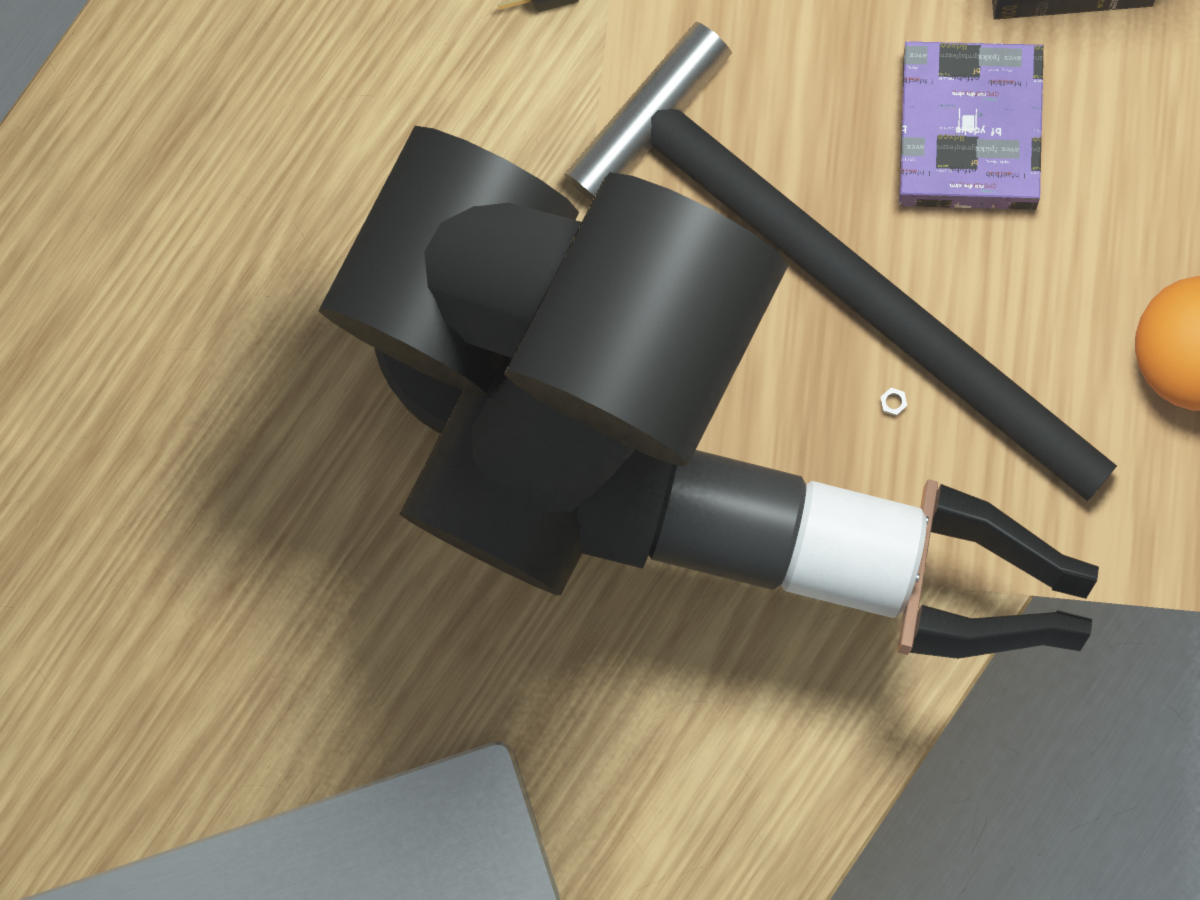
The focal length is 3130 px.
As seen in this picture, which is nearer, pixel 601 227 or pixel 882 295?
pixel 601 227

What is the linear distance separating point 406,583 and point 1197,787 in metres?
0.945

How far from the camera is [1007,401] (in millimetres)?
1658

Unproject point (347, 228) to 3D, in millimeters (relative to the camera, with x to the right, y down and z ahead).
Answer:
(-139, -122, 1722)

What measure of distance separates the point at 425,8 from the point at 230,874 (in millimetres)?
486

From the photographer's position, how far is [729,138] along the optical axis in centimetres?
171.5

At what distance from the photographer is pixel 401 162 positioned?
58.86 inches

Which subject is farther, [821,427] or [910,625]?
[821,427]

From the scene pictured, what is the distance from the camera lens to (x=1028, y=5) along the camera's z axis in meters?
1.691

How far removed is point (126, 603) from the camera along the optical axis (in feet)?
5.574

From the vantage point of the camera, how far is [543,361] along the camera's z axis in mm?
1351

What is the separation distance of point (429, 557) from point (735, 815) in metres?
0.215

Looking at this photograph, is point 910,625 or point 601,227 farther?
point 910,625

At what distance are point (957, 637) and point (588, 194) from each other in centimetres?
33.2

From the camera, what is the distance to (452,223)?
1463 mm

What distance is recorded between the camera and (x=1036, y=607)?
96.52 inches

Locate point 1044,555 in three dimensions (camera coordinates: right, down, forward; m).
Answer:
(0.225, 0.053, 1.584)
